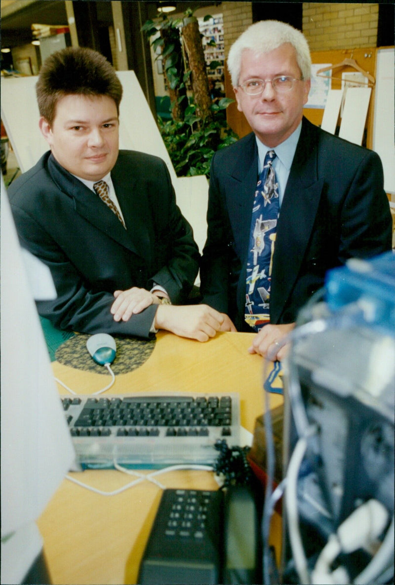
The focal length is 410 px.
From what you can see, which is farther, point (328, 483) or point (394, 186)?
point (394, 186)

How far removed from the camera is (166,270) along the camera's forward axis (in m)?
1.03

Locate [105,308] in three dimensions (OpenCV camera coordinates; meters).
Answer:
(-0.20, 0.03, 0.91)

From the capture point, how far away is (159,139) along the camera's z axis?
123 centimetres

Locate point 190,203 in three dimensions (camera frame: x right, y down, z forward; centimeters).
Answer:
(-2, -27, 125)

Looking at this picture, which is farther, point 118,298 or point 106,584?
point 118,298

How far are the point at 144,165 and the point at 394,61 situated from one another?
0.75 m

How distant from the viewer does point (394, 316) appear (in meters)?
0.32

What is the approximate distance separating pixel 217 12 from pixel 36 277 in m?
0.67

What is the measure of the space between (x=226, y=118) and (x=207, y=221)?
0.93ft

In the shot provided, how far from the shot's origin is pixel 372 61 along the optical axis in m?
1.10

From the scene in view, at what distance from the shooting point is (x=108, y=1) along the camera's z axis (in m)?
0.90

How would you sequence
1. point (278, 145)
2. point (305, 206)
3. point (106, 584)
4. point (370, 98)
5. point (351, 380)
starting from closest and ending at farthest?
point (351, 380), point (106, 584), point (305, 206), point (278, 145), point (370, 98)

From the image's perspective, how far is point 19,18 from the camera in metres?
0.99

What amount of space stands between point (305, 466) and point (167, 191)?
0.82 metres

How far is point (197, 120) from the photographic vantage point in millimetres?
1030

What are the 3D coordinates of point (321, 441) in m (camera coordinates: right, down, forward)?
(0.11, 0.13, 0.36)

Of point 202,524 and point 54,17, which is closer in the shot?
point 202,524

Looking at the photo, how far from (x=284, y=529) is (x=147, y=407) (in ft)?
0.96

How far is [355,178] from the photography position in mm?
846

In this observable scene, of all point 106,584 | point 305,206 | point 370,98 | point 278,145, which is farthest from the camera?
point 370,98

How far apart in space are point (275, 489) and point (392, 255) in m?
0.29

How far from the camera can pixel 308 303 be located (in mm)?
414
